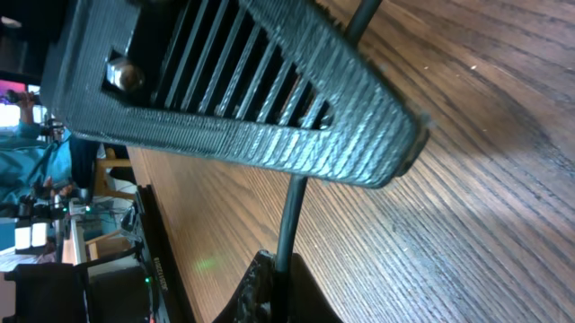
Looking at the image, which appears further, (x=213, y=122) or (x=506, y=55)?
(x=506, y=55)

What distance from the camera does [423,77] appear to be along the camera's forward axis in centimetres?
13.4

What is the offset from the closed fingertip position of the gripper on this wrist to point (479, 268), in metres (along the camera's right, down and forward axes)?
(0.080, 0.010, 0.024)

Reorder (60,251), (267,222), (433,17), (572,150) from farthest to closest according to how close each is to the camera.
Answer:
(60,251) → (267,222) → (433,17) → (572,150)

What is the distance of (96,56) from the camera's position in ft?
0.232

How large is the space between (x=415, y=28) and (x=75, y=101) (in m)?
0.139

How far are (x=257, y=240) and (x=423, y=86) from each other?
169 mm

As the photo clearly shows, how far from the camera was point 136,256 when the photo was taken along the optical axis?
0.390 meters

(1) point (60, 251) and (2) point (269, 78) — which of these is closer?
(2) point (269, 78)

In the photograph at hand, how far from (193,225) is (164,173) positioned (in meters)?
0.108

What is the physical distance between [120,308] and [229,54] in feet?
1.209

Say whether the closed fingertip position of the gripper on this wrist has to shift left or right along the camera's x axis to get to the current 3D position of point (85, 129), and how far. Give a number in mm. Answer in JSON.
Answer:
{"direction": "left", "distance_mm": 50}

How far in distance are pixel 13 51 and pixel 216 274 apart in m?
0.266

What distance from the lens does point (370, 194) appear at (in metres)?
0.158

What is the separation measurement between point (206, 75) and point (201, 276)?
0.304 m

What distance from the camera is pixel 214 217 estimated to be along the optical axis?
0.297 m

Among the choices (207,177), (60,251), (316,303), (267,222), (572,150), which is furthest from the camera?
(60,251)

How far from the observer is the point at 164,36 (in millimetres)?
72

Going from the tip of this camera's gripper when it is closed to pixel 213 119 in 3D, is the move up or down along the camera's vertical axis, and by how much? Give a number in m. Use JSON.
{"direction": "up", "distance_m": 0.044}

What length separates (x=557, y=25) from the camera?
0.100 metres

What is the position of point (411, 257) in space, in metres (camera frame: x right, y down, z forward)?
(0.061, 0.048, 0.141)

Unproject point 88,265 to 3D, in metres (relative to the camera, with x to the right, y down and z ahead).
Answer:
(-0.236, 0.127, 0.346)

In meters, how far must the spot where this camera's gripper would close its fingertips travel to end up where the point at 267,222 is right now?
0.136

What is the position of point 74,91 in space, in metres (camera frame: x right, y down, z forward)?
(-0.053, -0.017, 0.073)

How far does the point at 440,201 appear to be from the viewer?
0.130 metres

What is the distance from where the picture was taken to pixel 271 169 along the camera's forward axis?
6.5 cm
